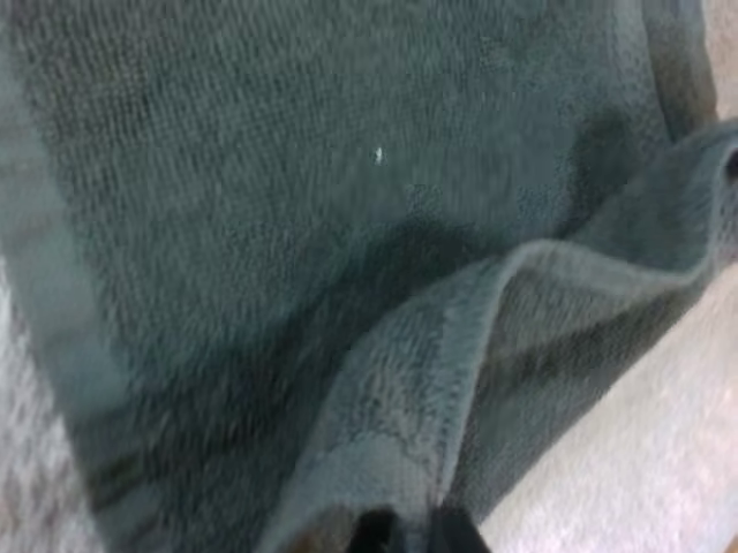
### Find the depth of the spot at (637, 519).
0.293 m

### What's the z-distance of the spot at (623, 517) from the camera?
0.284 m

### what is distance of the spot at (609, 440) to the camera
0.271 m

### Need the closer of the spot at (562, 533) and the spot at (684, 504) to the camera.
The spot at (562, 533)

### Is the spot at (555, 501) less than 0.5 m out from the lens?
Yes

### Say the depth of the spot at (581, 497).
0.262 m

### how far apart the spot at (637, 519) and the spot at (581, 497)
0.047 m

